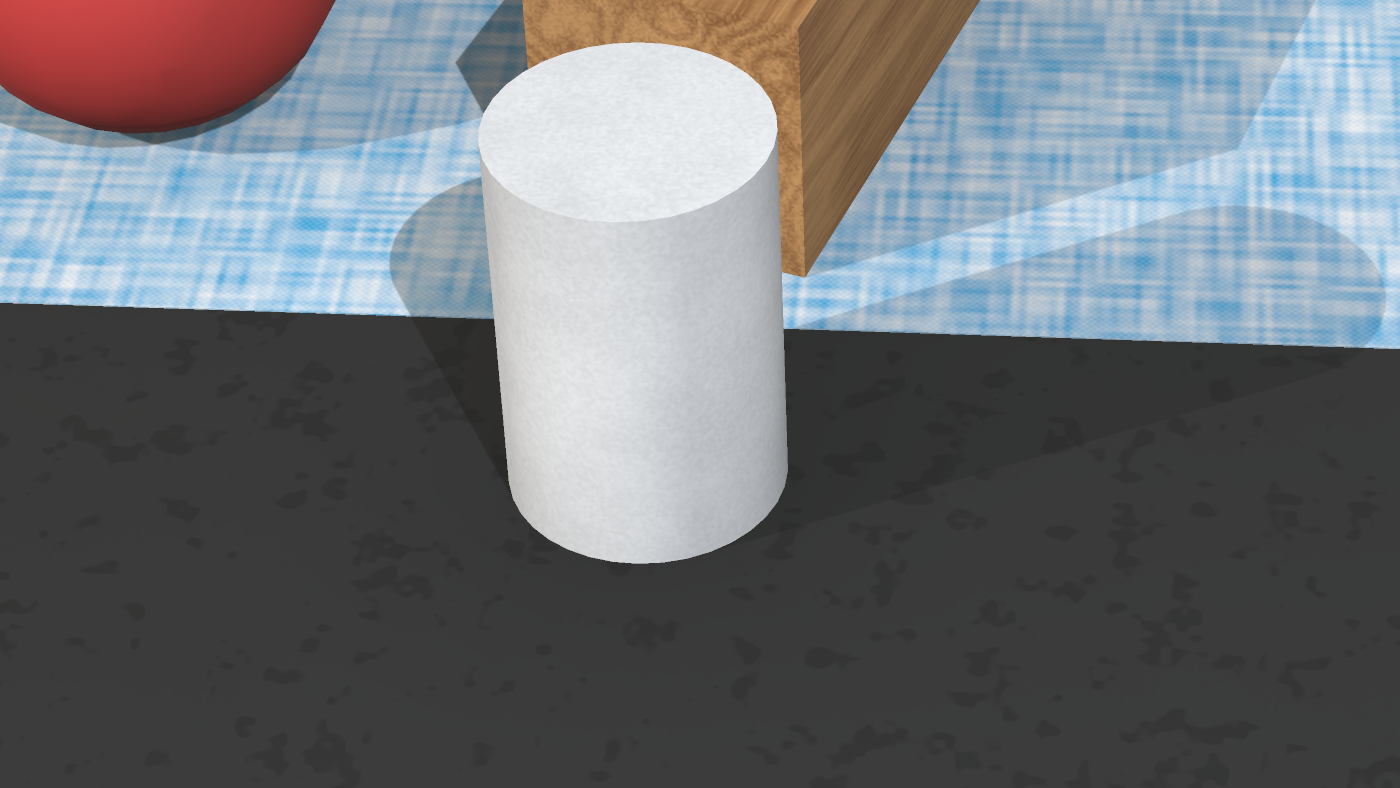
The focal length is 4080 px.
How far does the cylinder located at (637, 299) lie from the point of view of this shot?
A. 30.2 centimeters
B. 51.7 centimeters
C. 152.2 centimeters
D. 88.7 centimeters
-> B
the depth at the spot at (578, 266)?
A. 15.4 centimeters
B. 51.5 centimeters
C. 8.4 centimeters
D. 28.2 centimeters
-> B
The spot at (675, 263) and the spot at (496, 81): which one is nearer to the camera?
A. the spot at (496, 81)
B. the spot at (675, 263)
-> B
Between the spot at (70, 754) and the cylinder located at (637, 299), what's the distance?
A. 6.6 centimeters
B. 9.3 centimeters
C. 13.2 centimeters
D. 4.7 centimeters
-> B
Checking: how far is the spot at (578, 266) from the spot at (501, 188)?
A. 2.6 centimeters
B. 1.4 centimeters
-> B
Roughly how far is the spot at (1027, 488) from the spot at (496, 81) in the actual scene?
A. 18.5 centimeters
B. 8.2 centimeters
C. 27.8 centimeters
D. 12.4 centimeters
-> D
